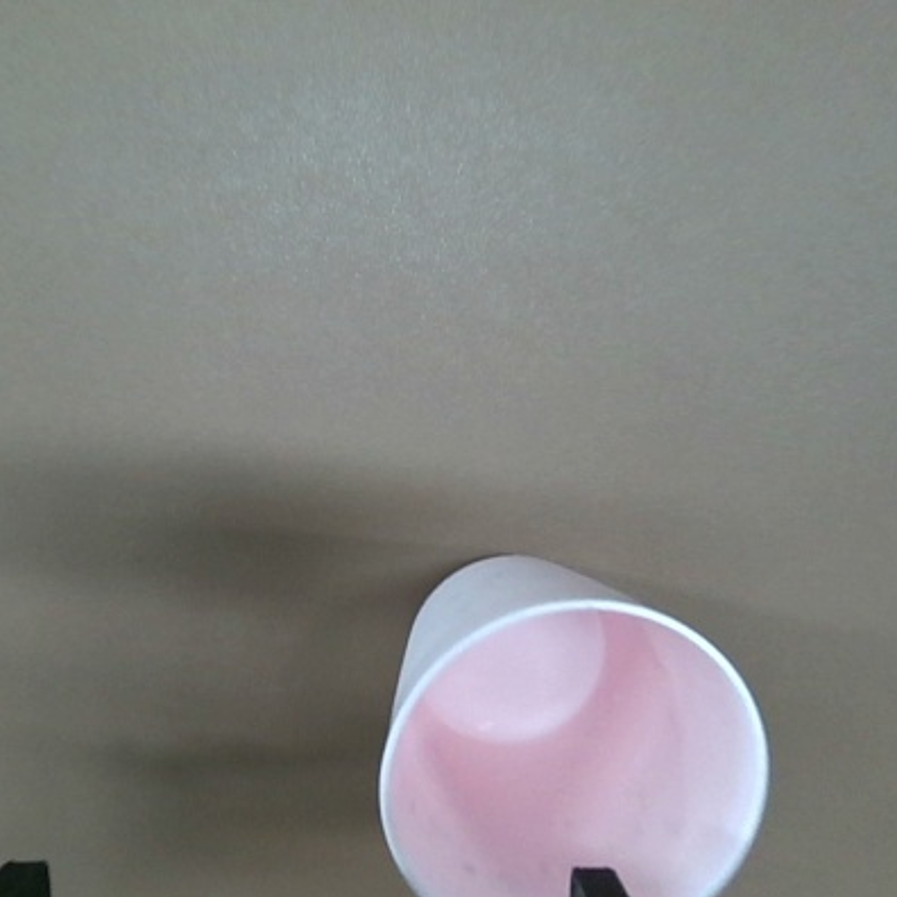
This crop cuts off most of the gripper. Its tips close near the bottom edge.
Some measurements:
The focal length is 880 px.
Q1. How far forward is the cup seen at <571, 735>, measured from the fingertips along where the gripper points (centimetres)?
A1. Projected onto the approach axis, the distance from the fingertips to the cup seen at <571, 735> comes to 7.6 cm.

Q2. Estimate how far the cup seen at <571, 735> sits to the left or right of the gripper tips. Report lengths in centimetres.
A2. Seen from the wrist camera, the cup seen at <571, 735> is offset from the fingertips by 6.5 cm right.

